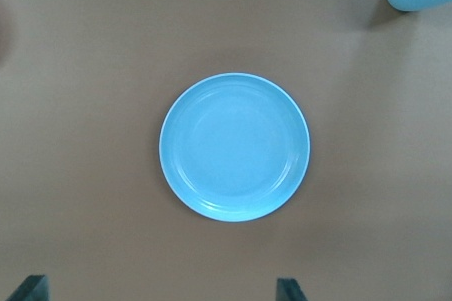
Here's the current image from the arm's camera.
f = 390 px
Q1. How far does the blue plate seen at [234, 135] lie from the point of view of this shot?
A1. 532mm

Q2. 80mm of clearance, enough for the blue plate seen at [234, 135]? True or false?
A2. False

